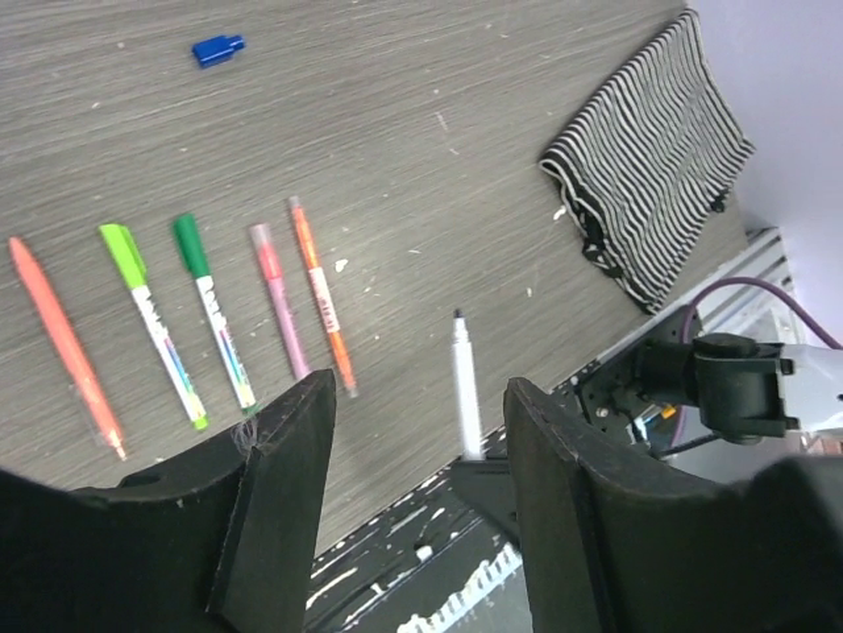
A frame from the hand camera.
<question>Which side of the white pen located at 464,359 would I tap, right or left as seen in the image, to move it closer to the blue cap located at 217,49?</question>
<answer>right</answer>
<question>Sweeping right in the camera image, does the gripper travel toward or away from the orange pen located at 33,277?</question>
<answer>away from</answer>
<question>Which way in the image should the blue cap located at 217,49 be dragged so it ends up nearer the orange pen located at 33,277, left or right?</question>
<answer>left</answer>
